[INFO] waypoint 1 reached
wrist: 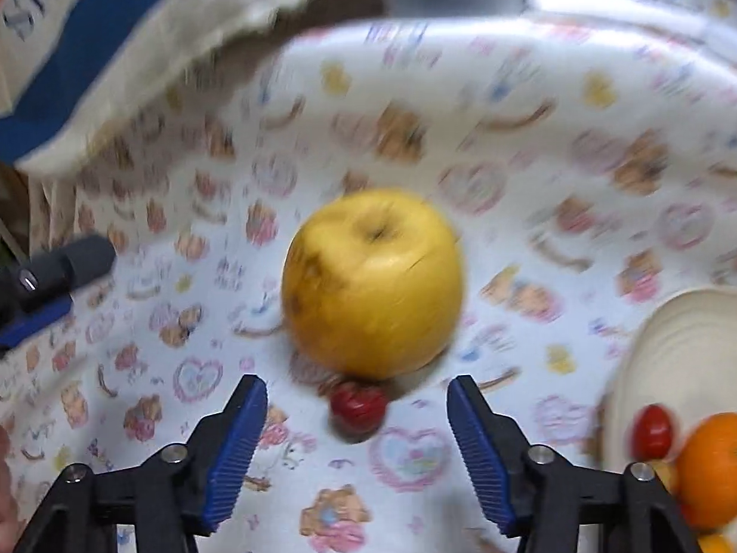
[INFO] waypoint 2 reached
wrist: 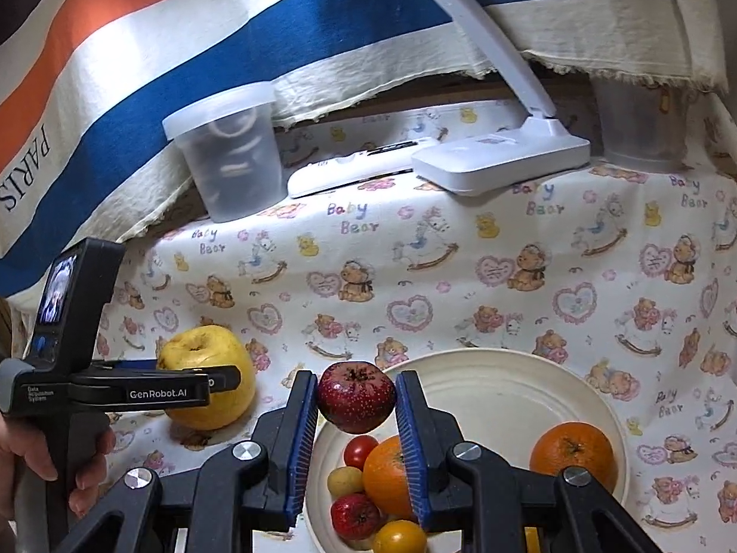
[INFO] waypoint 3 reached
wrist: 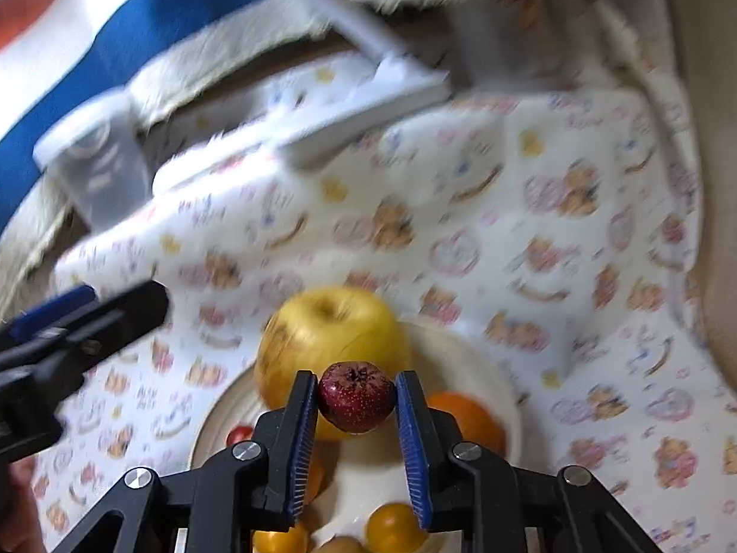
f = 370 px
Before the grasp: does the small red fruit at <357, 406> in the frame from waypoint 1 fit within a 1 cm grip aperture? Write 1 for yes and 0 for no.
0

